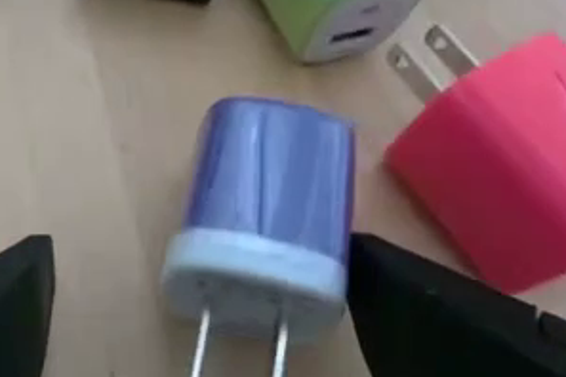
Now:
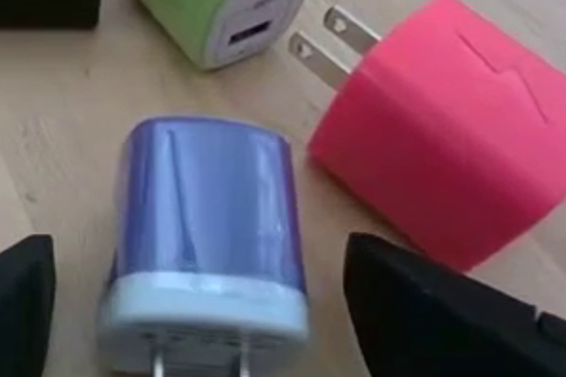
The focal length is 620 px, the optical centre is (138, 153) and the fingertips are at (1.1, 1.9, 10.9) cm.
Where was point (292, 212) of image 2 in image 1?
[349, 197]
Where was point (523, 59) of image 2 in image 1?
out of view
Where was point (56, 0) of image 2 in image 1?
out of view
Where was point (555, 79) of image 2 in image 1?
out of view
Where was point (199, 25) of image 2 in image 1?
[305, 21]
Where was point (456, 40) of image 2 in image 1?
[552, 79]
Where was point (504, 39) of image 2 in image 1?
out of view
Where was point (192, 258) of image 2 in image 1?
[248, 222]
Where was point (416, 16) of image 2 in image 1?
[517, 49]
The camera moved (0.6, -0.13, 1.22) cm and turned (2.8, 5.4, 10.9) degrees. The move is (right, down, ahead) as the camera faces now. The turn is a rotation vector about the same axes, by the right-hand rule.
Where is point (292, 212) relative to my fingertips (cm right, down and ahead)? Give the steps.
In image 1: (349, 197)
Lens distortion: too large to triangulate
Depth ~ 9.4 cm
Right of the camera = (x - centre x) * depth / focal length = (292 - 138) * 9.4 / 620 = 2.3 cm
Down from the camera = (y - centre y) * depth / focal length = (212 - 153) * 9.4 / 620 = 0.9 cm
From the fingertips = (right, down, depth) - fingertips = (2.3, 0.9, 9.4) - (1.1, 1.9, 10.9) = (1.2, -1.0, -1.5) cm
Is that point where the fingertips would close? maybe
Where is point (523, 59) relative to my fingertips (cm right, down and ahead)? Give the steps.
In image 1: out of view, so can't triangulate
Depth ~ 10.6 cm
Right of the camera = (x - centre x) * depth / focal length = (523 - 138) * 10.6 / 620 = 6.6 cm
Down from the camera = (y - centre y) * depth / focal length = (59 - 153) * 10.6 / 620 = -1.6 cm
From the fingertips = (right, down, depth) - fingertips = (6.6, -1.6, 10.6) - (1.1, 1.9, 10.9) = (5.5, -3.5, -0.3) cm
Is that point where the fingertips would close? no
